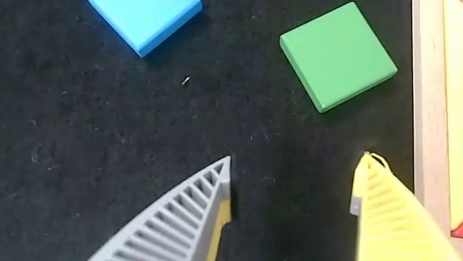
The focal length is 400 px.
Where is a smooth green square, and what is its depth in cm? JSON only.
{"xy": [338, 54], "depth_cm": 15.9}
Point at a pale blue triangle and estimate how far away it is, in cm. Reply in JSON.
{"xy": [146, 18], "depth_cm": 16.3}
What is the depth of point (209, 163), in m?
0.16
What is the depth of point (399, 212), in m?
0.10
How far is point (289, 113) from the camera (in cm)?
16.1
